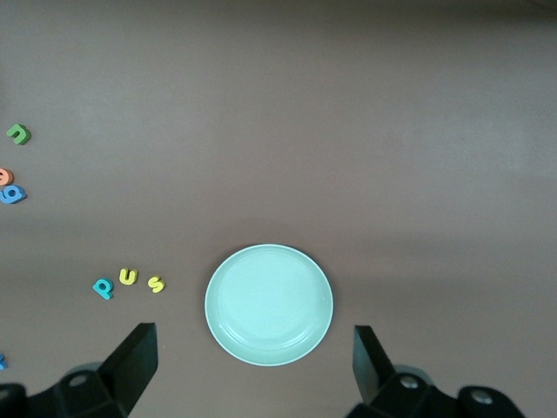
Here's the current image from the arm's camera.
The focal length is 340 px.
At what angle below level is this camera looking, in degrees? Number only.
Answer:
83
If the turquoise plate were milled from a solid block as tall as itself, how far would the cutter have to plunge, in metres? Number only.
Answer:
0.018
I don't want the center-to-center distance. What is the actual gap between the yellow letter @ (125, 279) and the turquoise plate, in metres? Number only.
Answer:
0.115
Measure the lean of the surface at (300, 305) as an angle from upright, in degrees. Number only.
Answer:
86
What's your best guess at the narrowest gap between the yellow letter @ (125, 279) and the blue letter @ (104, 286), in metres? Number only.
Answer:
0.015
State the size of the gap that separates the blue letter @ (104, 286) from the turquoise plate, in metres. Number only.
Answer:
0.150
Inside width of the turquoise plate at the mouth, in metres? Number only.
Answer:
0.187
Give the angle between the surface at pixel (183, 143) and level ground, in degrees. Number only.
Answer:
0
